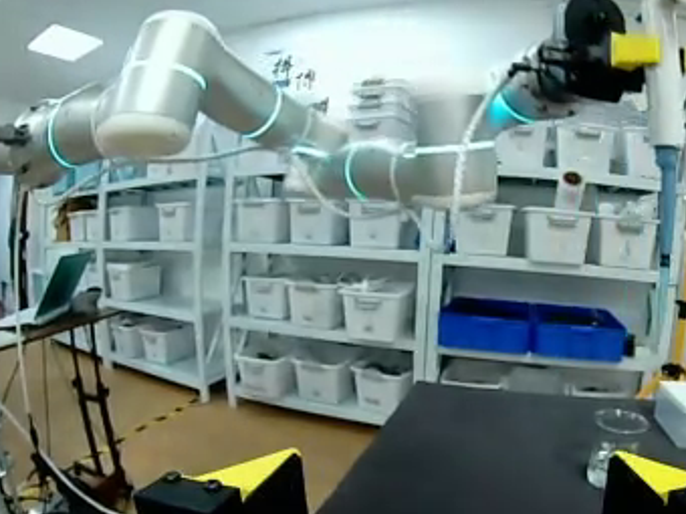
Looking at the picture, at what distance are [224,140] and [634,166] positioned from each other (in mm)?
2183

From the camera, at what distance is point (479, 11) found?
2.295 metres

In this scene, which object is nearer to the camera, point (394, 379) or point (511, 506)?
point (511, 506)

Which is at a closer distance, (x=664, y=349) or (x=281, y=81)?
(x=664, y=349)

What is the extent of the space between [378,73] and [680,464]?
2634mm

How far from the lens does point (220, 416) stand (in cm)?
228.7

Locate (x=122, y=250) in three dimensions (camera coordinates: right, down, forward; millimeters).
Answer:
(-1865, -102, 3216)

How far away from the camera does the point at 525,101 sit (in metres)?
0.440

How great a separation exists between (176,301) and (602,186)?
2.801 m

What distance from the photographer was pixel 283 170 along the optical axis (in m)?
2.249

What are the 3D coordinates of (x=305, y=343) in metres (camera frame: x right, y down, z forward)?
(-0.234, 0.508, 2.523)

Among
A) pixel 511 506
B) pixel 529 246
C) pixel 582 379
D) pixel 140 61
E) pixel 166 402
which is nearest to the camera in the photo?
pixel 511 506

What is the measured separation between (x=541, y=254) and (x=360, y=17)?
2066mm

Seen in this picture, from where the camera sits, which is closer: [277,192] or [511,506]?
[511,506]

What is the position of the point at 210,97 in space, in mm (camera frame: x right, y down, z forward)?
(-197, -223, 556)

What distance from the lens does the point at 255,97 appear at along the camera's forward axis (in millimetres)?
601

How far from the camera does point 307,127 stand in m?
0.685

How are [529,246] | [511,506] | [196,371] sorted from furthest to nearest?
1. [196,371]
2. [529,246]
3. [511,506]

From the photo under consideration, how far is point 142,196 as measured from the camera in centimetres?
333.7

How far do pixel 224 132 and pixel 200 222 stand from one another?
545 millimetres

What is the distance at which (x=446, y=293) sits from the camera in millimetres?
2300

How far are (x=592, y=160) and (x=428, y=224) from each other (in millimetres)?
808

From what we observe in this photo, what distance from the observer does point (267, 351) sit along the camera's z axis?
2.636 metres
